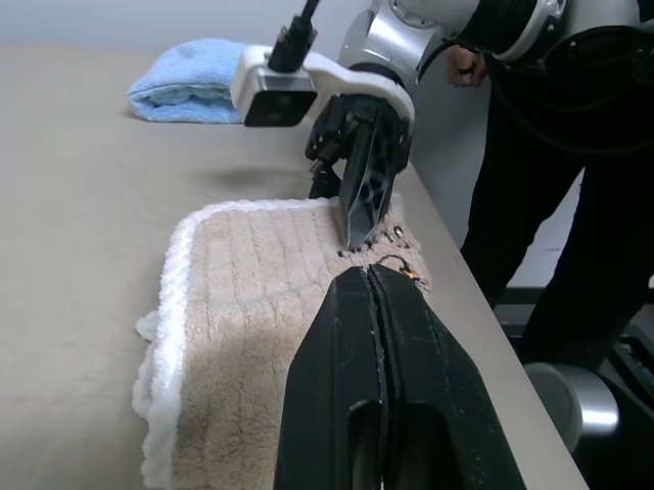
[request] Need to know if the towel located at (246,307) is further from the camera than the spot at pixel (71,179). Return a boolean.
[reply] False
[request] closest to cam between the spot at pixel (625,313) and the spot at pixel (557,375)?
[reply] The spot at pixel (557,375)
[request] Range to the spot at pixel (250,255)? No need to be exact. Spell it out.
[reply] Twenty centimetres
